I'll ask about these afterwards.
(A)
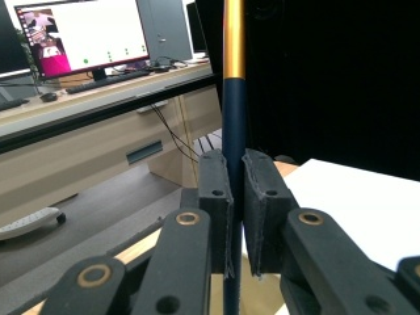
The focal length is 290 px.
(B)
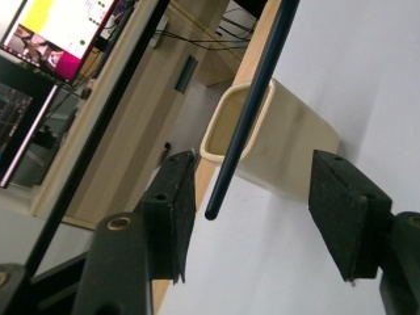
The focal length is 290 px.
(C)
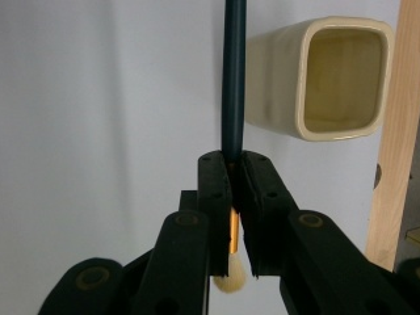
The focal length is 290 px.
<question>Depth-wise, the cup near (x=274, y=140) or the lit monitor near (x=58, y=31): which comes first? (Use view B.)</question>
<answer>The cup</answer>
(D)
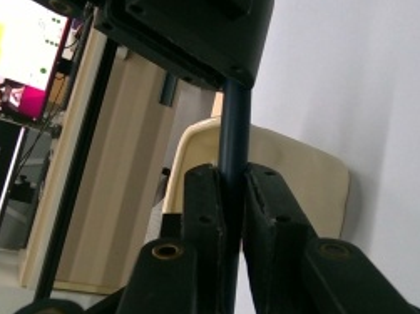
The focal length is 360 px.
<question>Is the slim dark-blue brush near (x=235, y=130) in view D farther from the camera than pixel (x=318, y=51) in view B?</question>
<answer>No</answer>
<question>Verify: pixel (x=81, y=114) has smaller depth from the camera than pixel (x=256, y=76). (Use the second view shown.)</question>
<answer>No</answer>
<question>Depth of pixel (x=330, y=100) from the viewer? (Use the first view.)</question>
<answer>110 cm</answer>
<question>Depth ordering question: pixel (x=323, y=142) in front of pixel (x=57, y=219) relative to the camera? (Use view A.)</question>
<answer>Yes</answer>
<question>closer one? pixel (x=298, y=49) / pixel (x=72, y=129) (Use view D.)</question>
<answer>Pixel (x=298, y=49)</answer>
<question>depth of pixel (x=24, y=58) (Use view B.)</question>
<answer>150 cm</answer>
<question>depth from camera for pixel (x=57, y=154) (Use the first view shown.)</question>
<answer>121 cm</answer>
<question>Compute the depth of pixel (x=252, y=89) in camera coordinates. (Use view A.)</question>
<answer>130 cm</answer>
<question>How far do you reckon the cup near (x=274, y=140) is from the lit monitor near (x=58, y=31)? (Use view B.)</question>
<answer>167 cm</answer>
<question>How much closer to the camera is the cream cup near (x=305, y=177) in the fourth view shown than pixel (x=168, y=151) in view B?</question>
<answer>203 cm</answer>
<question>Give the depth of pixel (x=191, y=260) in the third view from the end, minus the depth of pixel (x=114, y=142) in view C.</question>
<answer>15 cm</answer>
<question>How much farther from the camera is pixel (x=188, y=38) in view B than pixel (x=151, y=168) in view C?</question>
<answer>123 cm</answer>
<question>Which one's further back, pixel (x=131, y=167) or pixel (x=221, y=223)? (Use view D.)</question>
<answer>Pixel (x=131, y=167)</answer>
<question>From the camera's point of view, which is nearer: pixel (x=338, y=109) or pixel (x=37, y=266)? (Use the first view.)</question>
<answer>Pixel (x=338, y=109)</answer>
